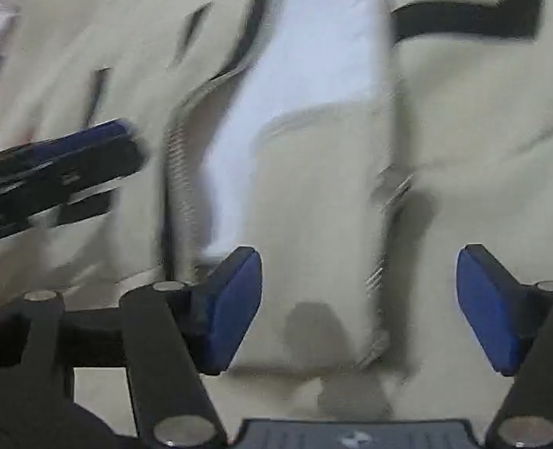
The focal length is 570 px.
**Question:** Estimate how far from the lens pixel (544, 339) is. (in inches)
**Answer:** 3.0 in

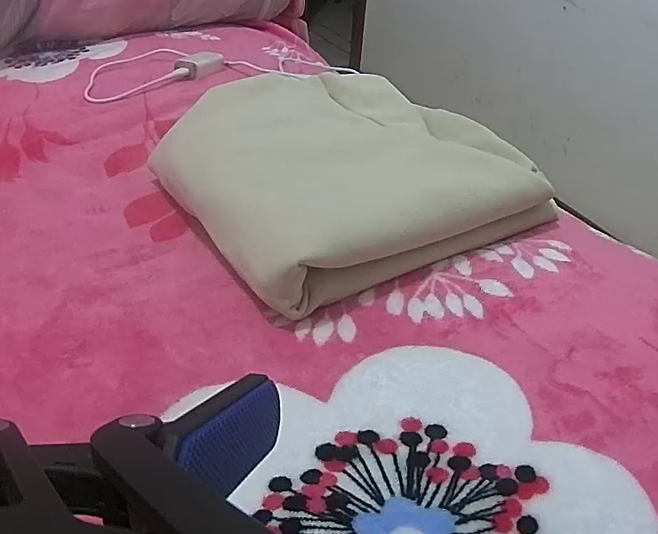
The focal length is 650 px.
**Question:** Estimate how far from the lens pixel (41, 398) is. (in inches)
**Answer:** 13.2 in

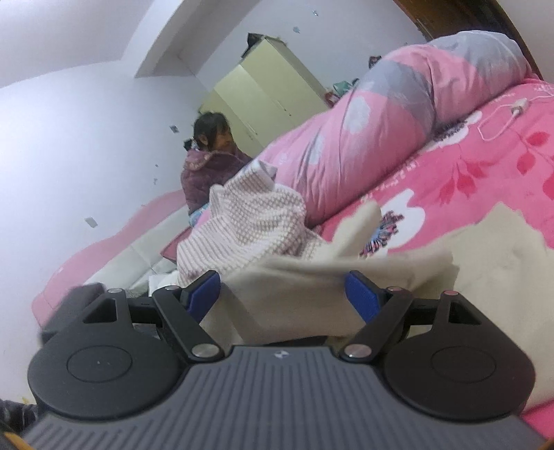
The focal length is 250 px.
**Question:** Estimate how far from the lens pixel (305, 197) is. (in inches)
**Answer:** 27.3 in

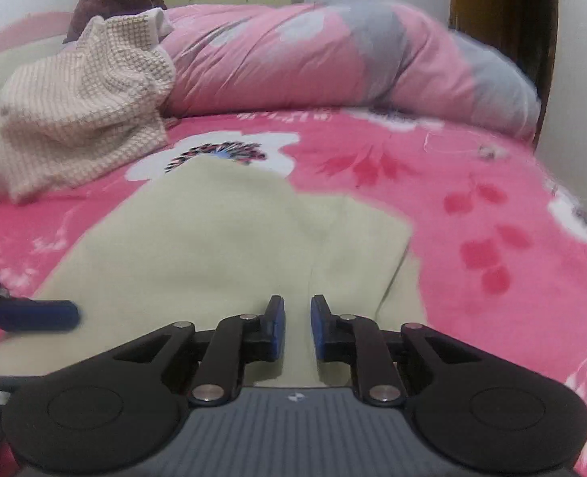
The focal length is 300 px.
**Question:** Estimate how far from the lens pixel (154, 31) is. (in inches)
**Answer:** 17.8 in

